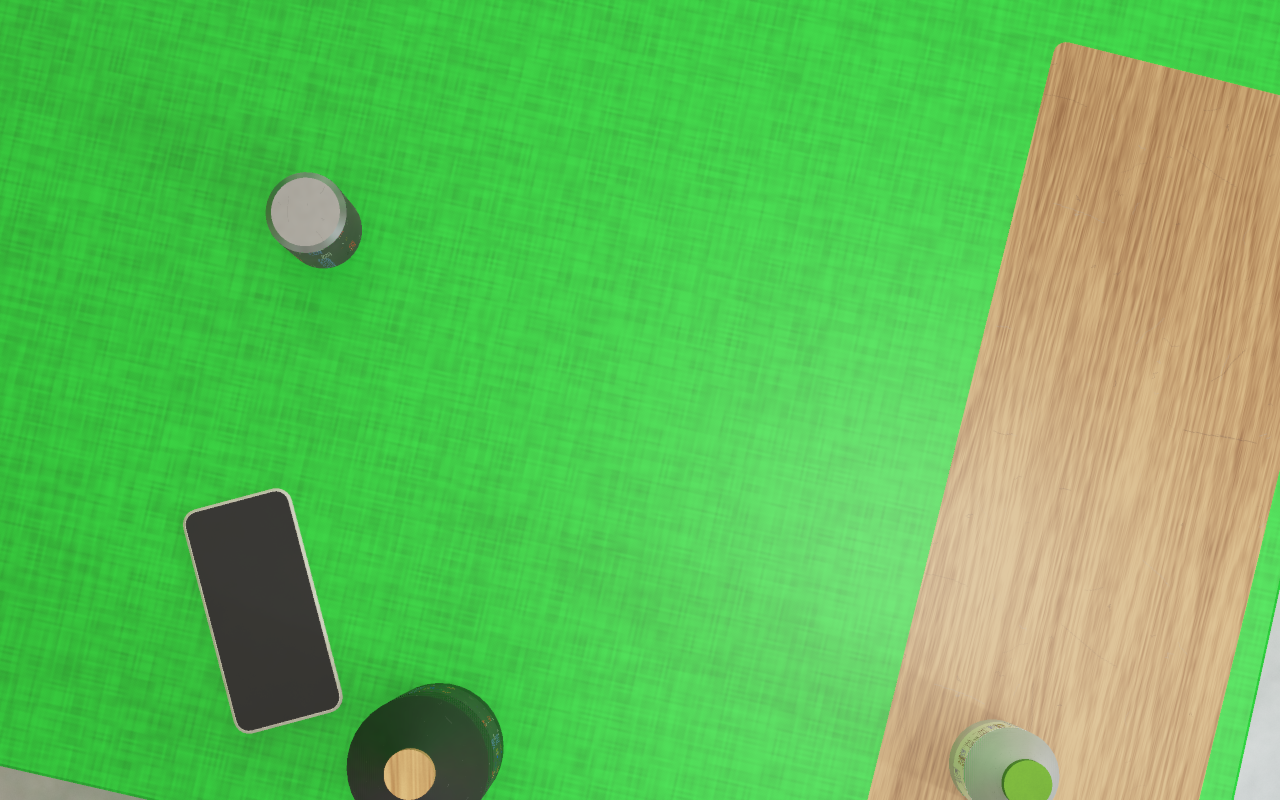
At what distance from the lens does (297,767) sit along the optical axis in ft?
8.02

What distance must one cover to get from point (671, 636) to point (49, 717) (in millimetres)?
430

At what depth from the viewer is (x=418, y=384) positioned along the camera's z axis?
2.46 meters

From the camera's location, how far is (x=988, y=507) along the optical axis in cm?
245.1

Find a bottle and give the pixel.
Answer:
(1002, 763)

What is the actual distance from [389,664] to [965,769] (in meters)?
0.41

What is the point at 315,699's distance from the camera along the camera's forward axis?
8.003 ft

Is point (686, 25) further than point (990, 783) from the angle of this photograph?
Yes

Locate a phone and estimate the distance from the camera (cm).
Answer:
[262, 610], 244.2 cm

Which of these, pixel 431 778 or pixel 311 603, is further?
pixel 311 603

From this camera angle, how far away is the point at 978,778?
228.9 cm

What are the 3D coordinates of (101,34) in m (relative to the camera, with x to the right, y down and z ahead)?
(-0.372, -0.253, 2.468)

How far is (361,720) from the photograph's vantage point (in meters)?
2.45

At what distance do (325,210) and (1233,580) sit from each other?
67.1 cm

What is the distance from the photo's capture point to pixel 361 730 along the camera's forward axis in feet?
7.25

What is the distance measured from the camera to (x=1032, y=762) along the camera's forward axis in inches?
87.15

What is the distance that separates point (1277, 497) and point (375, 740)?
0.67 m

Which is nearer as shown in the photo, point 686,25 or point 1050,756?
point 1050,756

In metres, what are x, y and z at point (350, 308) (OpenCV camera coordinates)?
(-0.199, -0.063, 2.459)
